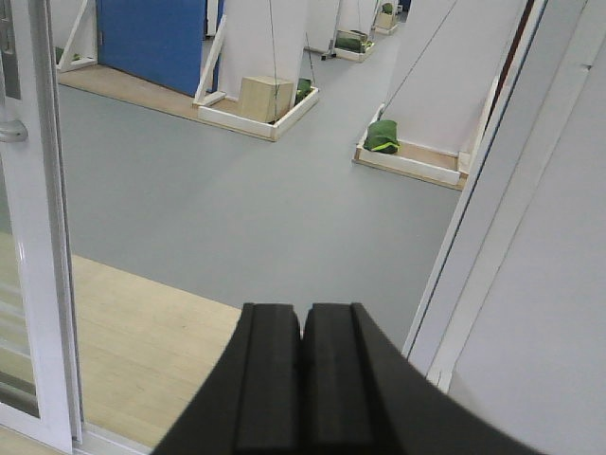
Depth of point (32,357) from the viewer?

0.91 metres

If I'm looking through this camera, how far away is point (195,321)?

1.47 metres

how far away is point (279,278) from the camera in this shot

1.75 metres

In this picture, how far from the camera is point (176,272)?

1.67 metres

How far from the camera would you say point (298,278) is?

1.77 metres

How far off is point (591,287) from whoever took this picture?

0.56 metres

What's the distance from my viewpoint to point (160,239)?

1.84 metres

